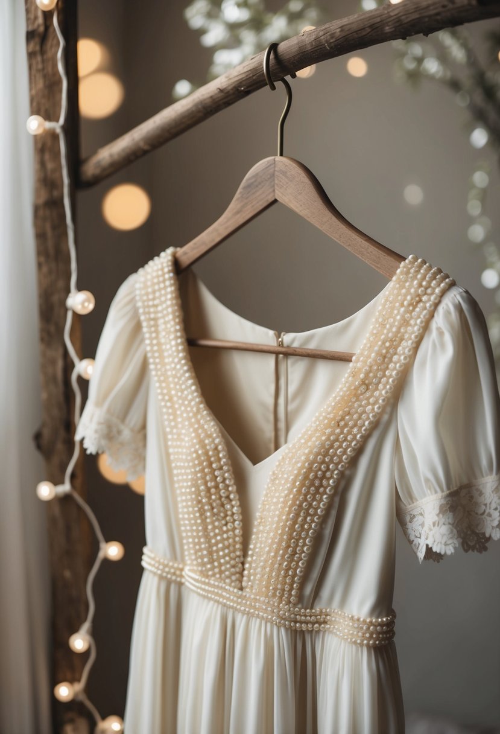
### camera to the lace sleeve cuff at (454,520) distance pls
Roughly 0.955 m from the viewpoint.

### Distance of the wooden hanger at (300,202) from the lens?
Maybe 1.013 m.

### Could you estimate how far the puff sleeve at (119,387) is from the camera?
Close to 1.140 m.

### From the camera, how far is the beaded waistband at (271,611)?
That's 1.039 m.

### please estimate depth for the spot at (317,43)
Its depth is about 0.992 m.

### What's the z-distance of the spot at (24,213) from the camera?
Somewhere near 1.343 m.

